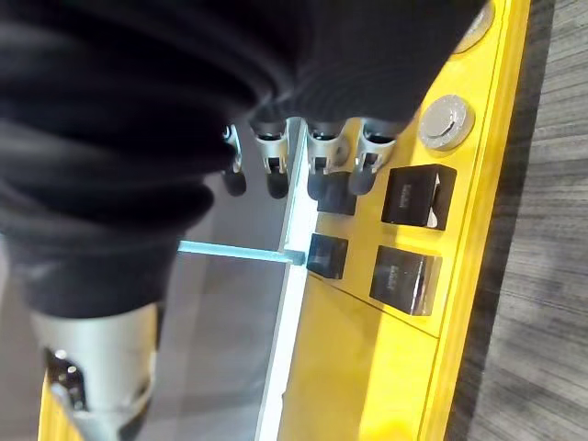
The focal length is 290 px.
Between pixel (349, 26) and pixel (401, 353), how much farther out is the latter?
45.4 cm.
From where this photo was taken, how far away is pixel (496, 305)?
54.9 cm.
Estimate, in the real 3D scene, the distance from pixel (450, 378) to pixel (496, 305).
17.6 cm.
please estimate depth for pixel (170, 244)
7.5 cm.
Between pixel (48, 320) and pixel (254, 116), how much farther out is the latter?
2.9 cm.
